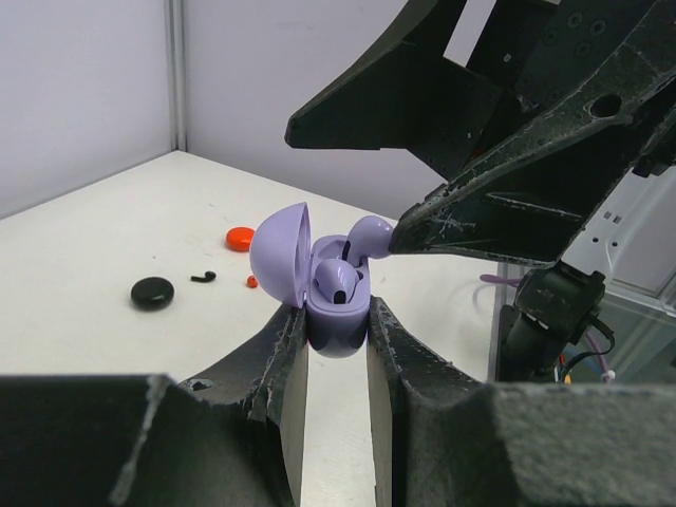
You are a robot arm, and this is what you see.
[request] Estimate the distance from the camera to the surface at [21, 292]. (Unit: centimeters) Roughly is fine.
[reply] ~48 centimeters
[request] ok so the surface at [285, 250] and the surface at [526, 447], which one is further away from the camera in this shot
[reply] The surface at [285, 250]
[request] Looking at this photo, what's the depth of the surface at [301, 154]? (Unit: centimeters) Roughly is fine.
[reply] ~86 centimeters
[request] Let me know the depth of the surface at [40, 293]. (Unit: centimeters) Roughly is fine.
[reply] ~49 centimeters
